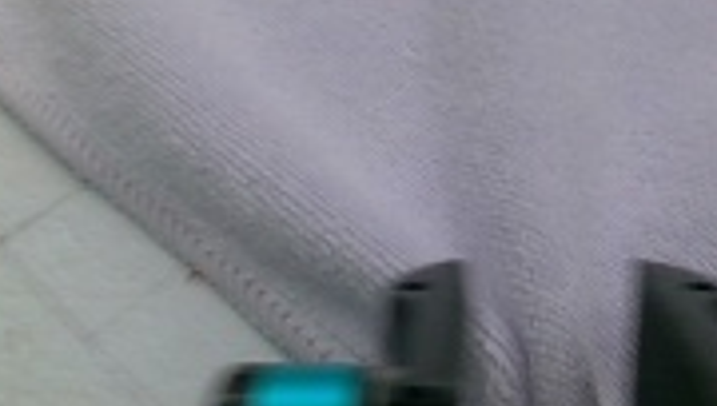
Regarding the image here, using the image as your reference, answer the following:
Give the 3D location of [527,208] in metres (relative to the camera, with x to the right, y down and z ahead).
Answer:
(0.025, 0.001, 0.125)

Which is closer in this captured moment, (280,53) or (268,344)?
(268,344)

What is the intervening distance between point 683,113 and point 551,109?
0.075 feet

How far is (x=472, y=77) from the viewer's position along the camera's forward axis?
151 mm

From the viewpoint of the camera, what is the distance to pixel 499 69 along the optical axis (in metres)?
0.152

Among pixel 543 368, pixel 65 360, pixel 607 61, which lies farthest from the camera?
pixel 607 61

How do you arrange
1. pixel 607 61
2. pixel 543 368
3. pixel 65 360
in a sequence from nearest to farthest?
pixel 543 368
pixel 65 360
pixel 607 61

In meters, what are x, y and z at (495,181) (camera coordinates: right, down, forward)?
(0.021, -0.003, 0.130)

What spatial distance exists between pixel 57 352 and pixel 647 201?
89 mm

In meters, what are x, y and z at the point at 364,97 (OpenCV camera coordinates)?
(0.001, -0.018, 0.150)

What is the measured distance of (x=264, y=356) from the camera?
10.8 cm

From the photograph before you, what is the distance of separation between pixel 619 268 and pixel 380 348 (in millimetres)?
36

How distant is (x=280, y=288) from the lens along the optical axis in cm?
11.6

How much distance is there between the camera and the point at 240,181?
12.8 cm

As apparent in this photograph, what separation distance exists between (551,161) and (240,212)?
0.048m

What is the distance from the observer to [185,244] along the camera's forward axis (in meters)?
0.138

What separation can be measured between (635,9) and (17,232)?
0.382ft

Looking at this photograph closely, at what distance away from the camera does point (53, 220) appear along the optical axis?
0.143m

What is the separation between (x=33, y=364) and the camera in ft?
0.417

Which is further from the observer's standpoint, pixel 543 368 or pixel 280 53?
pixel 280 53

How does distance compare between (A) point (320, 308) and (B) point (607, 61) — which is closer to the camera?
(A) point (320, 308)

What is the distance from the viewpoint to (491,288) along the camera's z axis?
4.47 inches

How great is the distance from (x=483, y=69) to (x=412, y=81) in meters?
0.013
